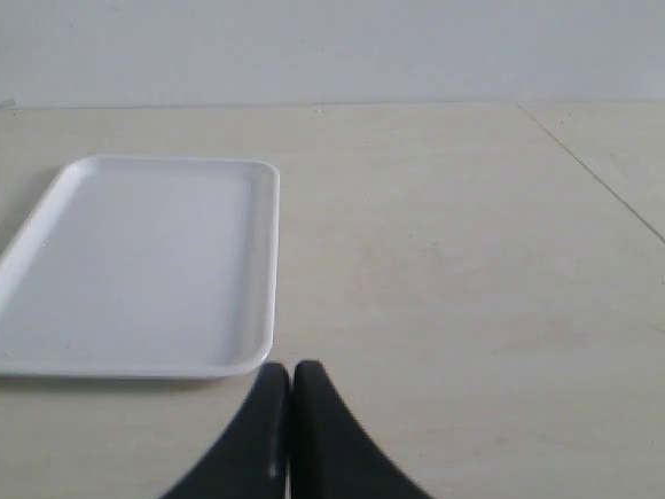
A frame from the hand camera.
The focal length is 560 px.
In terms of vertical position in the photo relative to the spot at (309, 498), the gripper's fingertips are further up.
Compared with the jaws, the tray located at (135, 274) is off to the left.
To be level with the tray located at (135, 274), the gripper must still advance 0.28 metres.
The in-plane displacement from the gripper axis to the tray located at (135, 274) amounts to 0.11 metres to the left and 0.09 metres down.
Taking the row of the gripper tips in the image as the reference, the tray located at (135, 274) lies above it.
